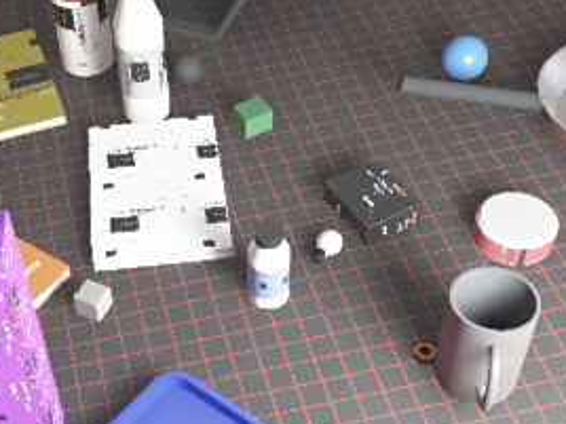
Operator: Now determine: point 121,397 or the book at 157,195, which is farther from the camera?
Robot: the book at 157,195
Operator: Length of the straight line joining the ball at 465,58 and the book at 157,195?
Robot: 17.2 inches
Operator: Estimate the camera's range to the block at 93,300.
Robot: 40.7 inches
Operator: What's the as-the-crow-flies distance from point 218,256 to the block at 93,300?
Robot: 6.3 inches
Operator: Checking: how far is the ball at 465,58 from my camera right now?
Robot: 51.3 inches
Operator: So how far away from us is point 17,79 in this picture?
Robot: 52.3 inches
Operator: Find the real distance, not the image one, between point 131,190 and point 138,230.
Robot: 2.7 inches
Operator: Let me know whether point 138,230 is farther from the camera than 28 inches.
Robot: yes
